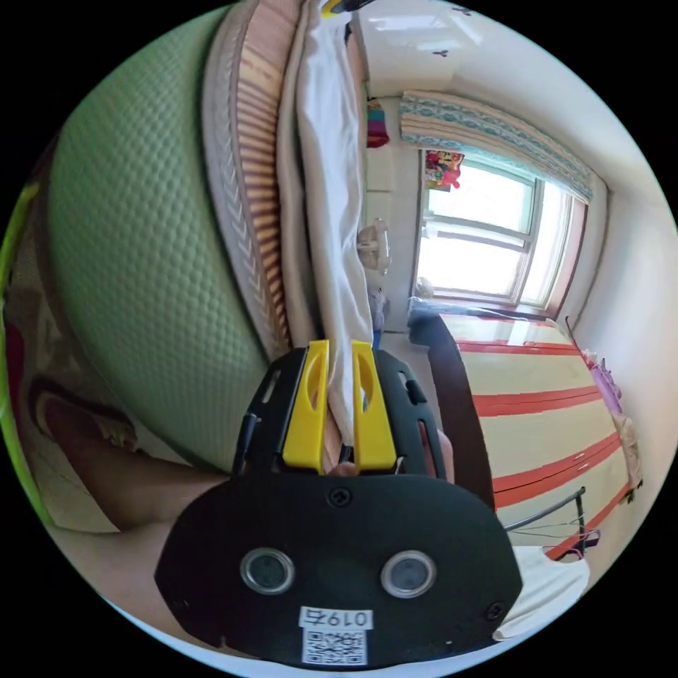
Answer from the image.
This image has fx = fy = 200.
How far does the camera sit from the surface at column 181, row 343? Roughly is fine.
Maybe 10 cm.
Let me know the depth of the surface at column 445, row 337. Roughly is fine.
It's about 170 cm away.
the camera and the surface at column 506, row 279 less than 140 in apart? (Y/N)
Y.
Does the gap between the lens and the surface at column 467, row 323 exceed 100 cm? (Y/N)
Y.
